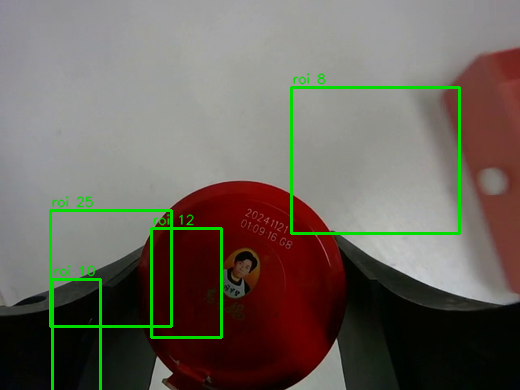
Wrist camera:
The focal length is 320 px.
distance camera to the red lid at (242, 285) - 0.10 m.
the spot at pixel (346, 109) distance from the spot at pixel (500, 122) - 0.12 m.
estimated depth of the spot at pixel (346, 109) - 0.30 m.
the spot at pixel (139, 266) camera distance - 0.10 m.
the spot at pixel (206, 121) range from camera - 0.30 m.
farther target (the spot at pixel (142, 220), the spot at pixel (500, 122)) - The spot at pixel (142, 220).
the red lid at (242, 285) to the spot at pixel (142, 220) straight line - 0.22 m.
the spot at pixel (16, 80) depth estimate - 0.32 m.
